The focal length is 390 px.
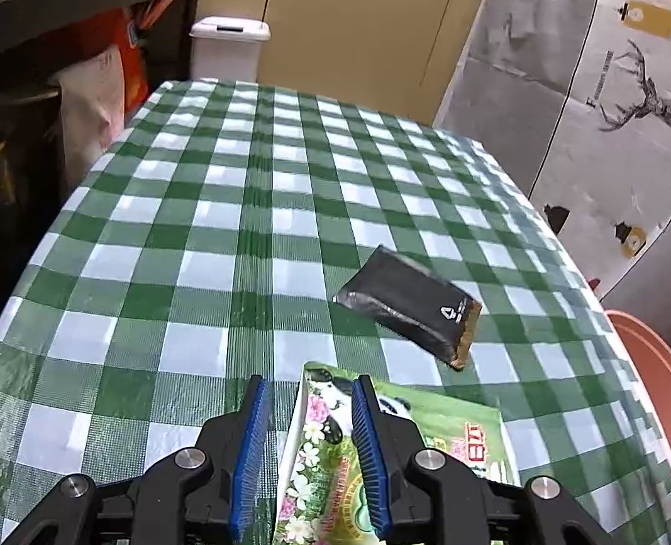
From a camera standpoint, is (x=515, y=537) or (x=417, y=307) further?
(x=417, y=307)

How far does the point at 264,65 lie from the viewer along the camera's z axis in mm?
1072

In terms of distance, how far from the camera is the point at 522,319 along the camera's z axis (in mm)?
269

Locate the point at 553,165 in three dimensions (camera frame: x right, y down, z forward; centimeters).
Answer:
(44.5, -22.0, 67.7)

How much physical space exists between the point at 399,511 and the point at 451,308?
0.636 ft

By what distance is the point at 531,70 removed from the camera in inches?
28.15

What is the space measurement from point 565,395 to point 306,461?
191 millimetres

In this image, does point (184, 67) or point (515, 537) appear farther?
point (184, 67)

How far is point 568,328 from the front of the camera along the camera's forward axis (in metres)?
0.28

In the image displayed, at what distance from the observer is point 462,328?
0.24 m

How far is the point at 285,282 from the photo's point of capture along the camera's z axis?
0.761 ft

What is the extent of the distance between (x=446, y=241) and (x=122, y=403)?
26.9cm

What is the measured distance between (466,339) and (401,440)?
0.16m

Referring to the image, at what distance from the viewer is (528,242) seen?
365mm

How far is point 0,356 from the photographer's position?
13.4 centimetres

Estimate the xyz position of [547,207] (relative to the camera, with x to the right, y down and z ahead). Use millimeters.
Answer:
(435, -135, 702)

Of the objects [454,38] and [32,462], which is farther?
[454,38]

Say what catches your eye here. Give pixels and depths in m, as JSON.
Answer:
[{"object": "black sachet", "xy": [409, 307], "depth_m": 0.235}, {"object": "table", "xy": [199, 232], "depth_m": 0.245}, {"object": "green panda-print wrapper", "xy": [343, 483], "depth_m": 0.128}]
